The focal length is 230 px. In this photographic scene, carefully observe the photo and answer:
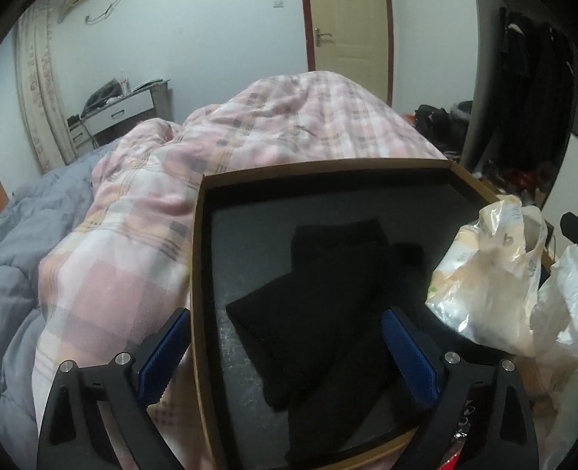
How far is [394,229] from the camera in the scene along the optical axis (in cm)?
19.6

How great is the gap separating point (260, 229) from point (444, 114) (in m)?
1.378

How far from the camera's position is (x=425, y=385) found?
0.056m

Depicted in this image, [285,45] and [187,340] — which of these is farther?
[285,45]

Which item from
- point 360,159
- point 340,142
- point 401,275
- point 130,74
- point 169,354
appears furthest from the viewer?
point 130,74

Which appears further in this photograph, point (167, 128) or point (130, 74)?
point (130, 74)

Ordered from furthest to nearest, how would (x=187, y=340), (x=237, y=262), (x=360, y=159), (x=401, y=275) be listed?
(x=360, y=159)
(x=237, y=262)
(x=401, y=275)
(x=187, y=340)

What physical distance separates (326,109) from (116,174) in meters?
0.452

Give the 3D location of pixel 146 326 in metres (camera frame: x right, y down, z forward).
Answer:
(-0.074, 0.047, 0.098)

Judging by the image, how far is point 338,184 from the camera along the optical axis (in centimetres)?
23.5

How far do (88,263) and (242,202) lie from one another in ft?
0.487

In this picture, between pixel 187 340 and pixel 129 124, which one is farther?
pixel 129 124

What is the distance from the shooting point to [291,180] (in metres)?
0.223

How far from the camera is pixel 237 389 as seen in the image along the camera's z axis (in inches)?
4.02

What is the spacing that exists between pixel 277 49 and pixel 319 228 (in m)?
2.119

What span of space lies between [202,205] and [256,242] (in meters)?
0.056

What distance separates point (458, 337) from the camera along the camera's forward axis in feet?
0.322

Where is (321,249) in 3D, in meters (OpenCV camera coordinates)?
(0.023, 0.010, 0.163)

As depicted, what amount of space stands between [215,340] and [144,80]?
2250 mm

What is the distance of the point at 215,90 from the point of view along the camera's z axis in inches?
66.22

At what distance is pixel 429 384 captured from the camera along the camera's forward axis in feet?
0.175

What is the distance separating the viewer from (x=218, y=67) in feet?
5.092

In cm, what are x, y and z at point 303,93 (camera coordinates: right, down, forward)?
(3.5, -35.1, 50.0)
